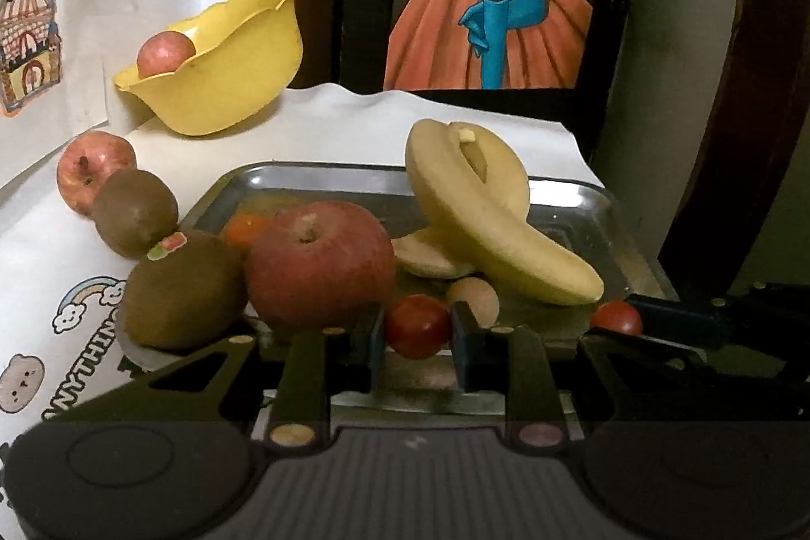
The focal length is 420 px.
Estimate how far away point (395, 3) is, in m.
0.744
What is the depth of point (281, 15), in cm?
33.3
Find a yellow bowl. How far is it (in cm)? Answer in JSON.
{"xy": [246, 39], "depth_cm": 30.7}
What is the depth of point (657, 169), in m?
1.152
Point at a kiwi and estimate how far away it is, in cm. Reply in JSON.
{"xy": [135, 209], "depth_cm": 20.7}
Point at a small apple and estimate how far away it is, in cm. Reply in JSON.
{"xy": [94, 155], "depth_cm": 22.6}
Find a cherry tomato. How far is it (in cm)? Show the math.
Pixel: (418, 322)
Opposite edges: (395, 303), (440, 348)
Apparent size = √((440 - 395)² + (348 - 303)²) = 64 px
Physical size ≈ 2.3 cm
Distance from the camera = focal length · physical size / apparent size = 420 · 2.3 / 64 = 15.1 cm
